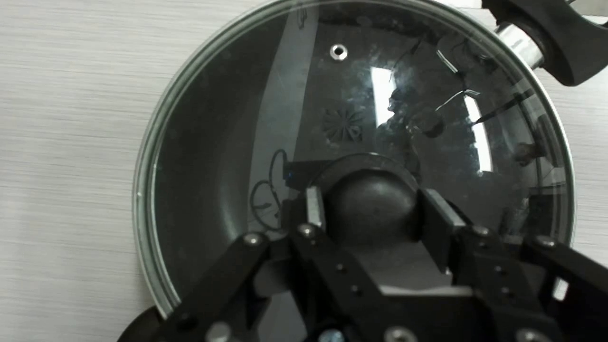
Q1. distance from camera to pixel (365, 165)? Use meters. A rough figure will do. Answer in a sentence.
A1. The range from the camera to pixel (365, 165) is 0.17 meters.

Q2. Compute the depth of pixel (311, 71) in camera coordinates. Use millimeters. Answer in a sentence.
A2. Relative to the camera, pixel (311, 71) sits at a depth of 205 millimeters.

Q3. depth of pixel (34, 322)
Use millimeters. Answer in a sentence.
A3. Seen from the camera, pixel (34, 322) lies at a depth of 326 millimeters.

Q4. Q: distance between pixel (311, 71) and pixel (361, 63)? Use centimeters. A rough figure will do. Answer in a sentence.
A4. distance from pixel (311, 71) to pixel (361, 63) is roughly 3 centimeters

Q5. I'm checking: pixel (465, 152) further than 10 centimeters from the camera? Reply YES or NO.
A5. YES

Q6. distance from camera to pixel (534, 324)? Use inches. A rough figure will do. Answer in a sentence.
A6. The camera is separated from pixel (534, 324) by 3 inches.

